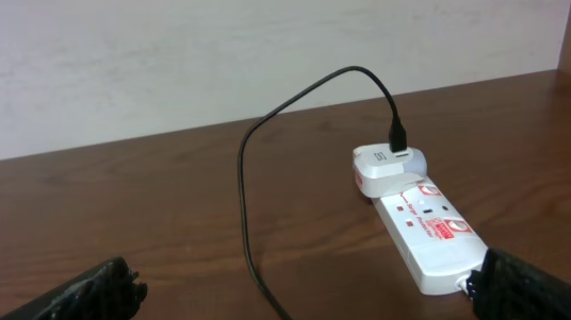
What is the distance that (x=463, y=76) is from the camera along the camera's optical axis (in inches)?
24.54

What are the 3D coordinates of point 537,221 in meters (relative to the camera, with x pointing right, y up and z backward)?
(0.241, -0.059, -0.320)

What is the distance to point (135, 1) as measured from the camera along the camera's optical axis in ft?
1.679

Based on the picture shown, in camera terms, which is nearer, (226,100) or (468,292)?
(468,292)

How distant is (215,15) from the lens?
0.531m

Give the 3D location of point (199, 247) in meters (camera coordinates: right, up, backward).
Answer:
(-0.086, -0.088, -0.351)

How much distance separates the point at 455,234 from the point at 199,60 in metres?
0.453

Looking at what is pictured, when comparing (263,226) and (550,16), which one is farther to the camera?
(550,16)

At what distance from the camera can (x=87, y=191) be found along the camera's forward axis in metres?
0.478

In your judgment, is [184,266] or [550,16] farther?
[550,16]

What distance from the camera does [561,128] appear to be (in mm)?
459

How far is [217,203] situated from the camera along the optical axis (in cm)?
41.0

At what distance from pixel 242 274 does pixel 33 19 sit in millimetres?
496

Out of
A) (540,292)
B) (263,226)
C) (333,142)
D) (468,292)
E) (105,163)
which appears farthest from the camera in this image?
(105,163)

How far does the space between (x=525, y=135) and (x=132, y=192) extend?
0.531m

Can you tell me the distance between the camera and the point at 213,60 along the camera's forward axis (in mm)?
563

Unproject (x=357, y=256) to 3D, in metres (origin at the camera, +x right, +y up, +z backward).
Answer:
(0.065, -0.087, -0.309)

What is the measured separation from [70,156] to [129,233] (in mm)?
285

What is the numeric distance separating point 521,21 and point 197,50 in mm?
556

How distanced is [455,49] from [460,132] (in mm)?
199

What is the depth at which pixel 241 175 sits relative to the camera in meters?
0.423

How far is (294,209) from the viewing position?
37.9cm

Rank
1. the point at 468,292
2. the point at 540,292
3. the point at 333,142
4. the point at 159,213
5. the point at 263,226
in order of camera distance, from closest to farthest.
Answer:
the point at 540,292, the point at 468,292, the point at 263,226, the point at 159,213, the point at 333,142
